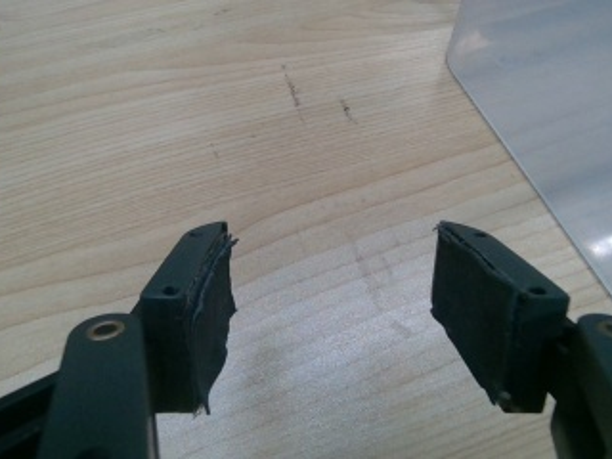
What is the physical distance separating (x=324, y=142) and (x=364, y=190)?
3.0 centimetres

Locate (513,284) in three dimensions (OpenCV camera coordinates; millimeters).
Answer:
(36, 10, 74)

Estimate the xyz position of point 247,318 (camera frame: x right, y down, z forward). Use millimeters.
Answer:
(-21, 32, 148)

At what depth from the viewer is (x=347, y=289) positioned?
15.3 cm

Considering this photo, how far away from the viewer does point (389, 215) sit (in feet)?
0.548

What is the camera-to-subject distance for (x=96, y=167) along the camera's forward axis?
18.1 cm

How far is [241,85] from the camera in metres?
0.202

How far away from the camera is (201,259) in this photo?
3.26 inches

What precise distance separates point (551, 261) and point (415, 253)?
0.162 ft

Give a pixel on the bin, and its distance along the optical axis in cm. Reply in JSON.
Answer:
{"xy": [591, 144], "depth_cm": 18.1}

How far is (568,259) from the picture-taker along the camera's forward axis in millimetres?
157

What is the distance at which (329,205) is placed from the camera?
170 millimetres

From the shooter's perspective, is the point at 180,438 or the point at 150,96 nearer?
the point at 180,438

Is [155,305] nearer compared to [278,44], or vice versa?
[155,305]

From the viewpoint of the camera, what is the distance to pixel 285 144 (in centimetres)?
18.5

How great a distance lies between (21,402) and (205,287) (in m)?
0.034

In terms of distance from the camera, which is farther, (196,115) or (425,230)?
(196,115)

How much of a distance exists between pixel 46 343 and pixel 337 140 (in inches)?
5.52
